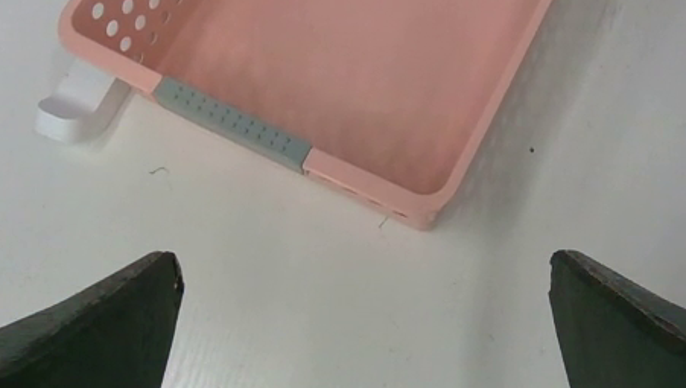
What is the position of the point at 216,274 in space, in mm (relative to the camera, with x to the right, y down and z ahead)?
(-68, 44, 360)

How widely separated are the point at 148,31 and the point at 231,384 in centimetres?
20.1

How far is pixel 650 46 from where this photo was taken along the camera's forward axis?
377 millimetres

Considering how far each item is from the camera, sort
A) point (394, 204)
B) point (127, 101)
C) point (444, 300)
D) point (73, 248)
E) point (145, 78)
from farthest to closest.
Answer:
point (127, 101) > point (73, 248) > point (444, 300) > point (145, 78) > point (394, 204)

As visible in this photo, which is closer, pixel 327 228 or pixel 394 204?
pixel 394 204

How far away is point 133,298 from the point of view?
121mm

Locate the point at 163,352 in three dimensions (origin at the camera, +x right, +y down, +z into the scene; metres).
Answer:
(-0.038, 0.034, 0.142)

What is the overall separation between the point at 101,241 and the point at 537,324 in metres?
0.241

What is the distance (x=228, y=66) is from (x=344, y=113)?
77mm

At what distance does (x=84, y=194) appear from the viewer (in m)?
0.381

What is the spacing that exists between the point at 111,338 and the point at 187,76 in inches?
11.95

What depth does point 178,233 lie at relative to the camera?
0.369m

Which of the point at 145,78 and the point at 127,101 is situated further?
the point at 127,101

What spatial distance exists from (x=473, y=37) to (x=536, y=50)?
38mm

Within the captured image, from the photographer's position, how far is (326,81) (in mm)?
386

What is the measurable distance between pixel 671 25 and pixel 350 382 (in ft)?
0.909

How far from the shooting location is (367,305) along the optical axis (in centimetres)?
34.7

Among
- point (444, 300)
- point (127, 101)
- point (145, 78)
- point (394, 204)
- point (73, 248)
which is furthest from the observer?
point (127, 101)

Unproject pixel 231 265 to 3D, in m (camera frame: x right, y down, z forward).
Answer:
(-0.060, 0.039, 0.361)

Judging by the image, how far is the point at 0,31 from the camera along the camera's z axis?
420 mm

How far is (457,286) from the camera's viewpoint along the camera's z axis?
34.6 cm

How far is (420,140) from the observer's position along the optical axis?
37.0 cm

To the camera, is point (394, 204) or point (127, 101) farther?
point (127, 101)
